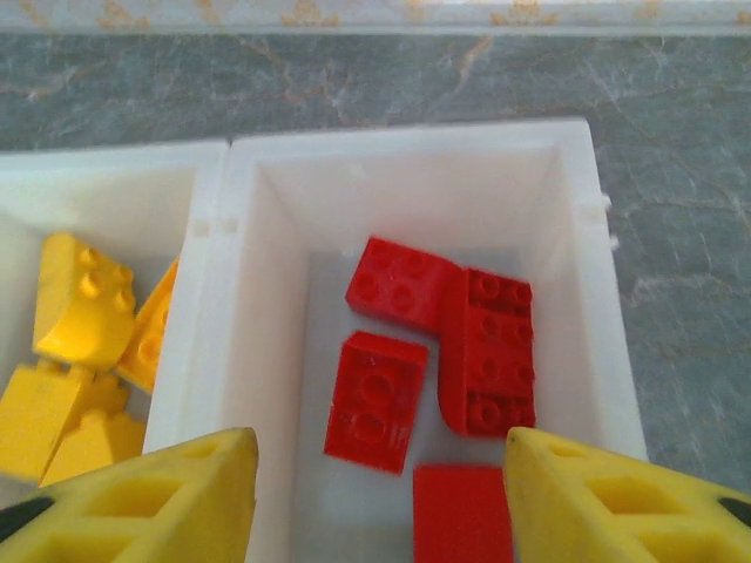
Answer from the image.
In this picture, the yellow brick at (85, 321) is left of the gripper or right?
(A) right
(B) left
B
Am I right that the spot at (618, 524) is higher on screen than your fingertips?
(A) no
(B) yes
A
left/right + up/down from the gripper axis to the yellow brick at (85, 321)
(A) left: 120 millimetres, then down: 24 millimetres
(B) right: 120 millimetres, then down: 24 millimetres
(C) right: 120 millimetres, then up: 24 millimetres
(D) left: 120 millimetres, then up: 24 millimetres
A
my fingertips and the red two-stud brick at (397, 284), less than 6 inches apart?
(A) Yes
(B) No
A
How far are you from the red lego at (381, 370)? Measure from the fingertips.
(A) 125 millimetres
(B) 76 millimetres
B
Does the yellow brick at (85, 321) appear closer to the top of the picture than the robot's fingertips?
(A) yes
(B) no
A
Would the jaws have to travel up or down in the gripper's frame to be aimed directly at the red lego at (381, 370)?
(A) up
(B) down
B
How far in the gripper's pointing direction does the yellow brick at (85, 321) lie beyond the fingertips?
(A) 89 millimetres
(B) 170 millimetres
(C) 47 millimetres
A
